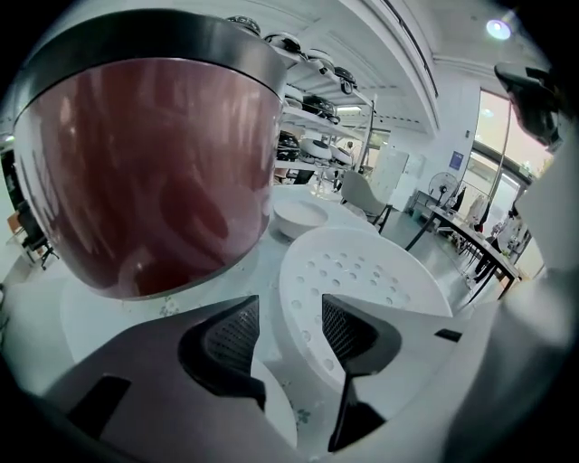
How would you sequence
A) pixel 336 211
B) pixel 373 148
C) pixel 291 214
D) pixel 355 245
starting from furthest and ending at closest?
pixel 373 148, pixel 336 211, pixel 291 214, pixel 355 245

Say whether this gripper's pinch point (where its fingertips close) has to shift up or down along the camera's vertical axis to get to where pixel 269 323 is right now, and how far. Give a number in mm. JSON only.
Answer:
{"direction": "down", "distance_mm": 43}

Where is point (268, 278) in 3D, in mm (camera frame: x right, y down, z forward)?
(-27, 61, 171)

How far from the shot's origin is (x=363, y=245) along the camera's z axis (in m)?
0.216

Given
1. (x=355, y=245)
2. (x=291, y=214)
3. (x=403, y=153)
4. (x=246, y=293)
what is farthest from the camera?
(x=403, y=153)

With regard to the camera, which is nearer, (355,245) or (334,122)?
(355,245)

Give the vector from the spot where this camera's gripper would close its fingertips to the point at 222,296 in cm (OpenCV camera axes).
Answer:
(-8.6, 2.1, 3.0)

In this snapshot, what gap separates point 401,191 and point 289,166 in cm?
394.7

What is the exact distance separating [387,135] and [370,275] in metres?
5.930

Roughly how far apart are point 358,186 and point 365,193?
75 millimetres

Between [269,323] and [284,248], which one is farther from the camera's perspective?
[284,248]

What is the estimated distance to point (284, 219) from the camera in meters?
0.214

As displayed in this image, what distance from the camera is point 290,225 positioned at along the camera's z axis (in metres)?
0.213

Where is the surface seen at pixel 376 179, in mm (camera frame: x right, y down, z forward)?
(2802, -1679, 3804)

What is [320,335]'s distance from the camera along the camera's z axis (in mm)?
120

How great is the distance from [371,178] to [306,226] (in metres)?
4.934

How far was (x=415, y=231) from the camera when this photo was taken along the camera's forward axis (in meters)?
2.412

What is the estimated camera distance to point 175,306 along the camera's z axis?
114mm

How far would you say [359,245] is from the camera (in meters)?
0.217

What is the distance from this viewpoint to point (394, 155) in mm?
3172

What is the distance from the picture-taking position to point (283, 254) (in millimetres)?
210

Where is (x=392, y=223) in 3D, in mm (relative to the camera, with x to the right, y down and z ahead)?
(2135, -164, 2455)

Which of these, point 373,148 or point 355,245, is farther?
point 373,148

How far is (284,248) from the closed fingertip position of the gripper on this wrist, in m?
0.115

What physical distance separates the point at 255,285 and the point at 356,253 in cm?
16.9

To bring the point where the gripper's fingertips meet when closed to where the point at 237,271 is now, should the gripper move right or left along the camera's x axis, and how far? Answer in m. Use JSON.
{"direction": "left", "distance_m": 0.077}

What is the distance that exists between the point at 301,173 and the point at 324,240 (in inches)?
81.47
